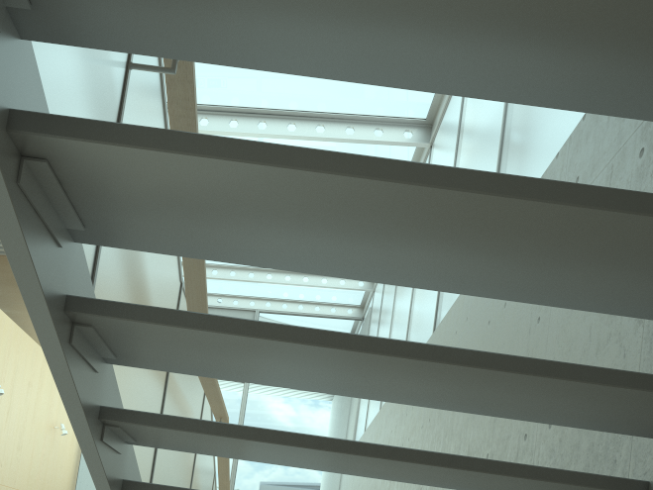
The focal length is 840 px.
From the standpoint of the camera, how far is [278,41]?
4.69ft

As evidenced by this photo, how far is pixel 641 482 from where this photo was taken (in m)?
2.26

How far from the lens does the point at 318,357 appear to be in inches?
76.4

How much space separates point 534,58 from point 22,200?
88cm

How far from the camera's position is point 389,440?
8.26 metres

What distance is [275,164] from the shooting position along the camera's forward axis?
145 centimetres

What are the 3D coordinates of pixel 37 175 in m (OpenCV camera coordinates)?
(-0.52, -0.12, 1.58)

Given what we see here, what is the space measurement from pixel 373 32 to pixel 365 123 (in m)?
8.07

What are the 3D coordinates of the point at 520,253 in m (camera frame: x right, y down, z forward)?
(0.36, 0.02, 1.66)

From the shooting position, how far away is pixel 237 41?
1.44 meters

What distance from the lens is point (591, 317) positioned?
3.06 m

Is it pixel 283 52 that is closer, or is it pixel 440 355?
pixel 283 52

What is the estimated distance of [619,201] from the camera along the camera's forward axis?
1465 millimetres

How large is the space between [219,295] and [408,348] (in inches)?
553

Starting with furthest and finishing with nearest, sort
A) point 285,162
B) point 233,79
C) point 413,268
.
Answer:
1. point 233,79
2. point 413,268
3. point 285,162

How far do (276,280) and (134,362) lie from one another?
11902mm

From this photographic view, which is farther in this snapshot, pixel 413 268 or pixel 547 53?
pixel 413 268

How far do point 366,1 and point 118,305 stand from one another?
2.83 ft

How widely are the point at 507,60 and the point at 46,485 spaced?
1262 cm

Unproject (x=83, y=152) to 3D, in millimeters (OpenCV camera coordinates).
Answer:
(-410, -150, 1490)

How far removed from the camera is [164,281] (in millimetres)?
3234

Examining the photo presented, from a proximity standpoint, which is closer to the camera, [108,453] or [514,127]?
[108,453]

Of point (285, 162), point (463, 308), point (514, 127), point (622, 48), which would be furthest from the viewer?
point (463, 308)
